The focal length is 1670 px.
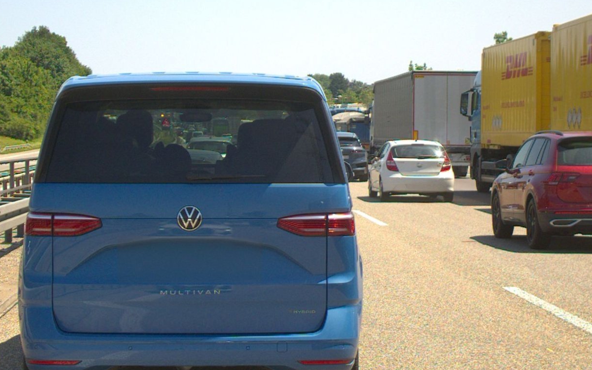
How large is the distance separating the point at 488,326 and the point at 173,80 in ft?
16.5

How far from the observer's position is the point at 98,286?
8.78 m

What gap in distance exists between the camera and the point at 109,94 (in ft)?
28.9

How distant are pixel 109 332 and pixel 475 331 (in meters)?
5.04

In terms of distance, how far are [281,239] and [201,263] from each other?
0.44 m

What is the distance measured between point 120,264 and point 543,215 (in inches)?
594

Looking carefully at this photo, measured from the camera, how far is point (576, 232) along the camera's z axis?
22695 millimetres

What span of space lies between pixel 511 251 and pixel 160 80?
13577mm

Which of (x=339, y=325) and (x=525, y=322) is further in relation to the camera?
(x=525, y=322)

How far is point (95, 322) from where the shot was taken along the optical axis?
8.75 metres

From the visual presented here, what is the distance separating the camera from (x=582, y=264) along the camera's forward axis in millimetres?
20287

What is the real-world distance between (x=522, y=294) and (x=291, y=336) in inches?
314

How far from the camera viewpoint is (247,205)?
877 cm

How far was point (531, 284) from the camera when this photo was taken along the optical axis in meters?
17.6

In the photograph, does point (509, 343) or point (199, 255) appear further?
point (509, 343)

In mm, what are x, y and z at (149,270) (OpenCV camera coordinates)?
(-748, 435, 8497)

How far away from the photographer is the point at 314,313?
879 cm

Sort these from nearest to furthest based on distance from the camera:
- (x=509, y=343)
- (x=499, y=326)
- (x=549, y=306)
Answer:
(x=509, y=343) → (x=499, y=326) → (x=549, y=306)

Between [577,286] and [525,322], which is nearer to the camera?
[525,322]

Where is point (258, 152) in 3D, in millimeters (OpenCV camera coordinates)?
(-197, -169, 8808)

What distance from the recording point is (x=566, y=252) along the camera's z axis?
2209 centimetres

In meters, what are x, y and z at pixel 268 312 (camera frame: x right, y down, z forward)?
(-0.14, 0.66, 8.75)

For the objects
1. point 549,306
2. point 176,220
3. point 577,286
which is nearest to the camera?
point 176,220
